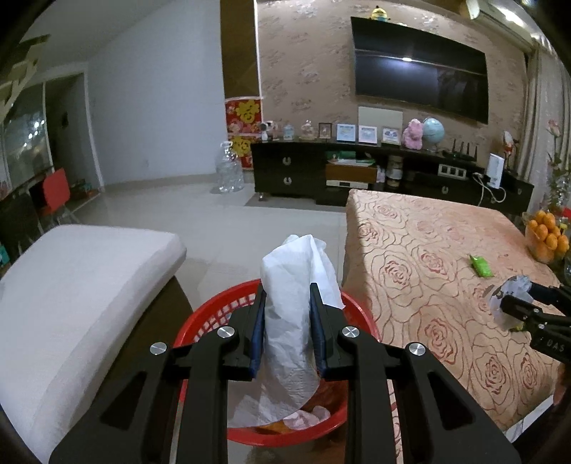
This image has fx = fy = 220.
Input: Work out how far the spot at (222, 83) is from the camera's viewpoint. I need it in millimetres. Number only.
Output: 1545
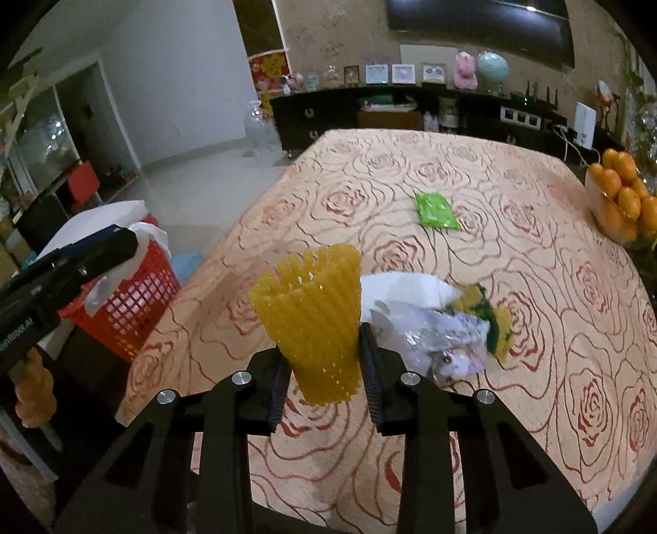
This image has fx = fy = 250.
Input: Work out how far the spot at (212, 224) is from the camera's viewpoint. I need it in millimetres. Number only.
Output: 1172
